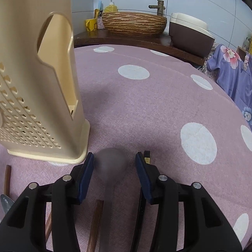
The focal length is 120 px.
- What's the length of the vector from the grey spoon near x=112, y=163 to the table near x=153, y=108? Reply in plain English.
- The distance from the grey spoon near x=112, y=163 to the table near x=153, y=108 is 10.2 centimetres.
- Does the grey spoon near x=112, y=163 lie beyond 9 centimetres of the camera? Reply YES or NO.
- YES
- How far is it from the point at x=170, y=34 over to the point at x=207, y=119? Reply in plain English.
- The estimated distance from the point at x=207, y=119 to the point at x=170, y=34 is 47.2 centimetres.
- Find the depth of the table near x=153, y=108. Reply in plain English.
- The camera depth at the table near x=153, y=108 is 17.7 centimetres.
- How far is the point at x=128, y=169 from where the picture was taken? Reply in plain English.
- The point at x=128, y=169 appears at a camera distance of 12.1 centimetres.
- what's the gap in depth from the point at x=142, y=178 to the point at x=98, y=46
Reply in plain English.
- Compared with the point at x=142, y=178, the point at x=98, y=46 is farther from the lens by 26.4 centimetres.
